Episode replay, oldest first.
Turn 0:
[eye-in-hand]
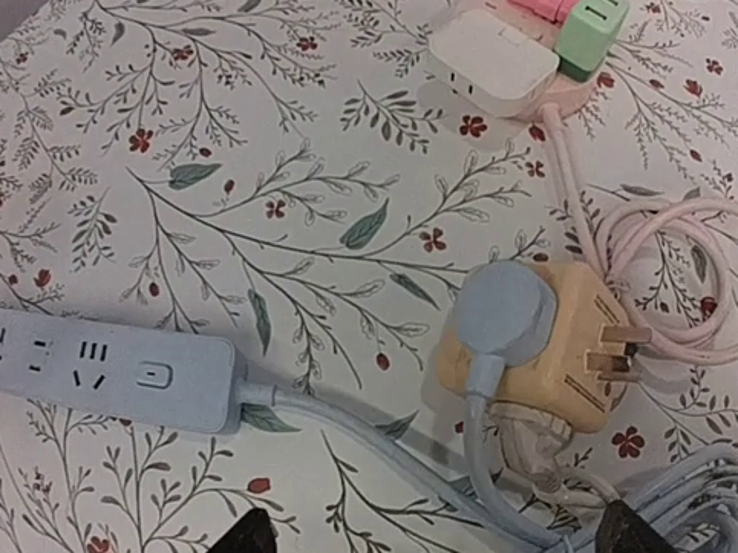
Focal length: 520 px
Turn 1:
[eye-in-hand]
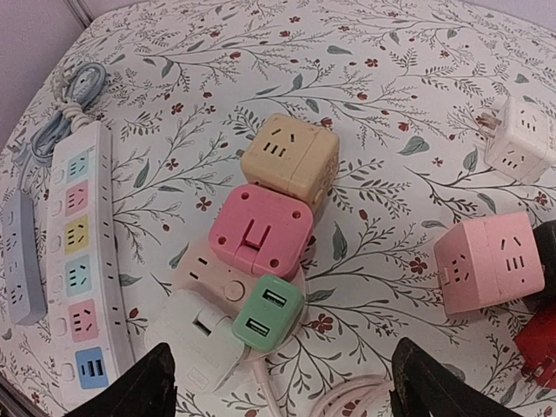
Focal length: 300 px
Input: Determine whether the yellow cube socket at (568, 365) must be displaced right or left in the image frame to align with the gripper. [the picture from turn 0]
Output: Left.
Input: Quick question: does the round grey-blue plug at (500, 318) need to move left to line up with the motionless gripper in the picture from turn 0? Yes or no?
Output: Yes.
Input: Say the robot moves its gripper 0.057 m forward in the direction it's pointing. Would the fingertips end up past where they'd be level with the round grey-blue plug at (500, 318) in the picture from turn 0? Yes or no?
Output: No.
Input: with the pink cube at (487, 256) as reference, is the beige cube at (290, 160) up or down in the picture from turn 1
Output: Up.
